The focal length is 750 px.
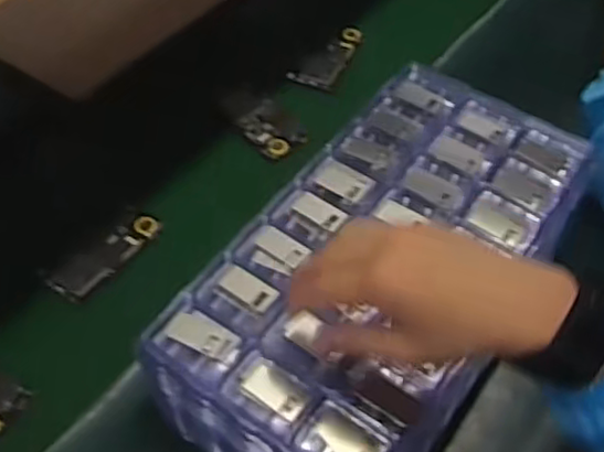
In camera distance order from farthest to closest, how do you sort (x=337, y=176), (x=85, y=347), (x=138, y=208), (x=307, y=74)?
(x=307, y=74), (x=138, y=208), (x=85, y=347), (x=337, y=176)

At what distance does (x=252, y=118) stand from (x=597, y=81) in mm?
382

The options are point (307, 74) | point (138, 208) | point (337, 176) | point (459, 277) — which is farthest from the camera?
point (307, 74)

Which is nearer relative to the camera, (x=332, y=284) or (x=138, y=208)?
(x=332, y=284)

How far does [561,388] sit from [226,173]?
1.596ft

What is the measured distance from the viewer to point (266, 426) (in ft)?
1.713

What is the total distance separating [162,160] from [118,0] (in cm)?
32.6

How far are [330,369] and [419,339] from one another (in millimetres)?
126

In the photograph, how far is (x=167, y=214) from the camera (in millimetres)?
806

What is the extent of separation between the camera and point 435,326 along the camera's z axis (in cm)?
42.7

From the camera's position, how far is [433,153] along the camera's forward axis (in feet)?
2.177

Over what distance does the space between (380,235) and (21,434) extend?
40.3 cm

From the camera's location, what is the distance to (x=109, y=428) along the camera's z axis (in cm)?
65.2

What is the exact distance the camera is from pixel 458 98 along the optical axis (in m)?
0.705

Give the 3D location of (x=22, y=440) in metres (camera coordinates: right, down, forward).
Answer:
(-0.241, 0.186, 0.659)

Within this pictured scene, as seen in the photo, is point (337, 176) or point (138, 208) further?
point (138, 208)

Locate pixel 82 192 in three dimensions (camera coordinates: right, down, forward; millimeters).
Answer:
(-231, -35, 804)

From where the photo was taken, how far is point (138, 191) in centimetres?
81.6

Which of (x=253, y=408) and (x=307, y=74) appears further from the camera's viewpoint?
(x=307, y=74)

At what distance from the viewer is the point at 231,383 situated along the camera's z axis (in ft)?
1.759

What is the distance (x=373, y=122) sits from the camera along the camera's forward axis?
68.7cm

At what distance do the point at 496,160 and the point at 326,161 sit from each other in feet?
0.505

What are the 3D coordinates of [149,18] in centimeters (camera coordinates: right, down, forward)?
(-20.5, -28.0, 102.6)
